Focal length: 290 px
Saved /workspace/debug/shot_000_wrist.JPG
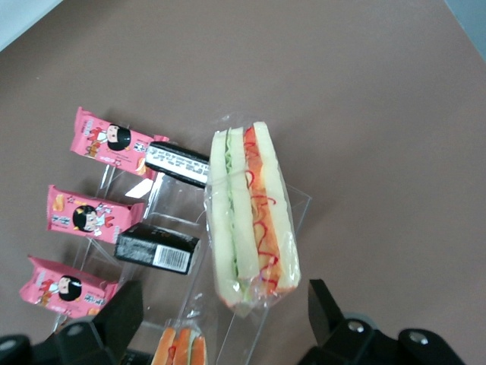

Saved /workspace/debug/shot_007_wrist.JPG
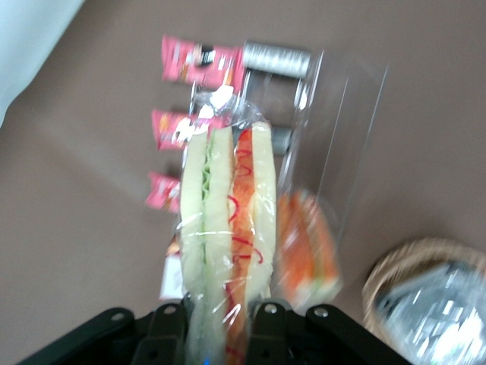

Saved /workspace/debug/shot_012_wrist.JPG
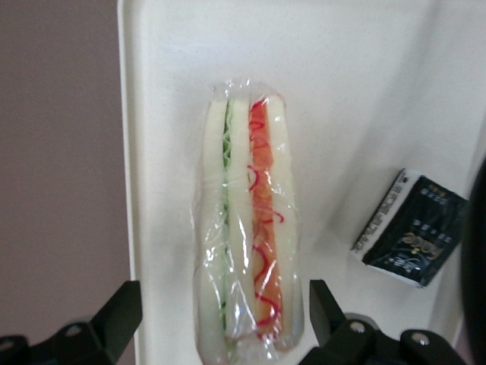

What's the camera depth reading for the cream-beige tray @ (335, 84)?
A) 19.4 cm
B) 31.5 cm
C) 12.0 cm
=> A
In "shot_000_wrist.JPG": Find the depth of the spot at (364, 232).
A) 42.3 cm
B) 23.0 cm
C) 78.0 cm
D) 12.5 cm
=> A
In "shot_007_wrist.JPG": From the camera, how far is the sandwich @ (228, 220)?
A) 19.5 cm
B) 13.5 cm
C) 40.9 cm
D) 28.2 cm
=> B
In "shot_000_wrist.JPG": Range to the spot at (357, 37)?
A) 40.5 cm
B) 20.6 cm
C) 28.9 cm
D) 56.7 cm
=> A
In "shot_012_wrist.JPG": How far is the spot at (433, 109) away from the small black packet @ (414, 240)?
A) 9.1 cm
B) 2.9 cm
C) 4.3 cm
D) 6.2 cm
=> A
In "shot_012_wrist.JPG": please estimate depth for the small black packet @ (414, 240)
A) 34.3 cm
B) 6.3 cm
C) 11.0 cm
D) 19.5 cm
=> D
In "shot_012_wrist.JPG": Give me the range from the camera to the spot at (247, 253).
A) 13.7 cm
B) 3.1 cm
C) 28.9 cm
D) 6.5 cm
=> A
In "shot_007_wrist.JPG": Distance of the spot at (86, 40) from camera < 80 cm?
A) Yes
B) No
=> A
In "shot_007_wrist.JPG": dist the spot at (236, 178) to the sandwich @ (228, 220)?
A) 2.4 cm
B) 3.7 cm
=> A
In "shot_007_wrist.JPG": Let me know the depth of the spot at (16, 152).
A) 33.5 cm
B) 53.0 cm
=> B
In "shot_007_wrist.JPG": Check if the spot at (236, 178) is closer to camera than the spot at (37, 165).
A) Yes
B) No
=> A
